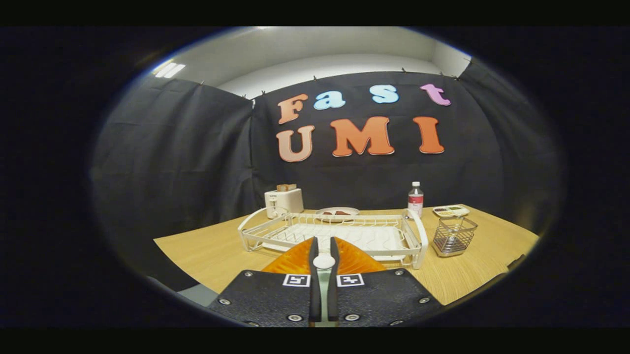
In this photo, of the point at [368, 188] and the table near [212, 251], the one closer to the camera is the table near [212, 251].
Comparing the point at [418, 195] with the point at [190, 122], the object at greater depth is the point at [190, 122].
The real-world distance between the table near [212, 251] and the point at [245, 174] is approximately seventy-five centimetres.
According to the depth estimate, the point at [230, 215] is ninety-two centimetres from the camera.
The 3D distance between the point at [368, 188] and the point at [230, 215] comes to eighty-seven centimetres.
